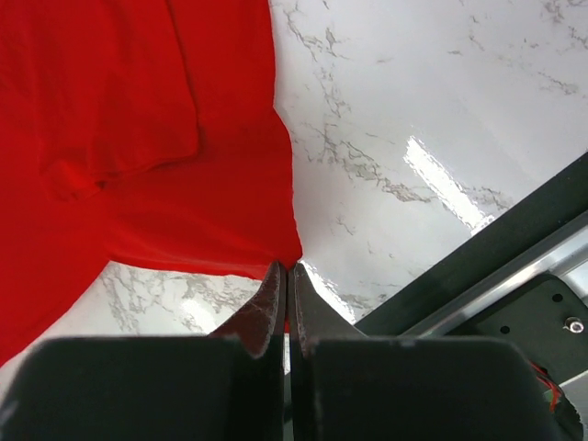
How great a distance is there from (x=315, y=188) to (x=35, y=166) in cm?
25.6

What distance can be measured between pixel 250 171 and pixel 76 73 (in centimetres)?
16.8

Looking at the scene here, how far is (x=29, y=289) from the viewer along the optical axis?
34.8cm

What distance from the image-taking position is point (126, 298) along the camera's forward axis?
34.1 centimetres

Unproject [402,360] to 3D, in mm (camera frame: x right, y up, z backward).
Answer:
(10, -13, -32)

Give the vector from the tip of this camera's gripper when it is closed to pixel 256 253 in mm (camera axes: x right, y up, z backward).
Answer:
(-25, -3, -123)

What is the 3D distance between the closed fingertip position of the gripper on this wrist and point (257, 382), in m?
0.10

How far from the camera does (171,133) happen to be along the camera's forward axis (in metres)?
0.28

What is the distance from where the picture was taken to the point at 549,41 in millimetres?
219

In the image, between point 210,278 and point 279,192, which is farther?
point 210,278

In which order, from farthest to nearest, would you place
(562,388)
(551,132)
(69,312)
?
(69,312) → (562,388) → (551,132)

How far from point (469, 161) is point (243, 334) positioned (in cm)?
22.3

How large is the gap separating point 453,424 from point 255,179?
25.4 centimetres

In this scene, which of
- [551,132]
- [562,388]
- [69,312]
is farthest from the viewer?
[69,312]

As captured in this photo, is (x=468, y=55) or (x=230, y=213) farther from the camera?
(x=230, y=213)

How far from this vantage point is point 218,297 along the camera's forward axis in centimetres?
31.7

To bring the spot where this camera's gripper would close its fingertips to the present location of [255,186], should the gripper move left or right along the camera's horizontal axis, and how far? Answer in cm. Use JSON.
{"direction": "left", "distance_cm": 2.6}

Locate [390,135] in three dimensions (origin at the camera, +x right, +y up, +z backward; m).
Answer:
(0.070, 0.061, -0.253)

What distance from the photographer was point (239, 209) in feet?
0.90

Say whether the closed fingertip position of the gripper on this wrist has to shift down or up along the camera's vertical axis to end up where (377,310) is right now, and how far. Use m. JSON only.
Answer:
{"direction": "down", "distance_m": 0.050}

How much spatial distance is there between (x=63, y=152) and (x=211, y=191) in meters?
0.14

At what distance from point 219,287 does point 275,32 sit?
208 mm

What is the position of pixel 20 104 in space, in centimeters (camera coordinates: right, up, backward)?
(-23.8, 10.2, -31.1)

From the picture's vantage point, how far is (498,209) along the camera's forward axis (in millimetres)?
248

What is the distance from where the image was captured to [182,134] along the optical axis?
0.909 ft

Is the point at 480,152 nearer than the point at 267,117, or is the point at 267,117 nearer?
the point at 480,152

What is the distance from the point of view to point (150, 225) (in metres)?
0.29
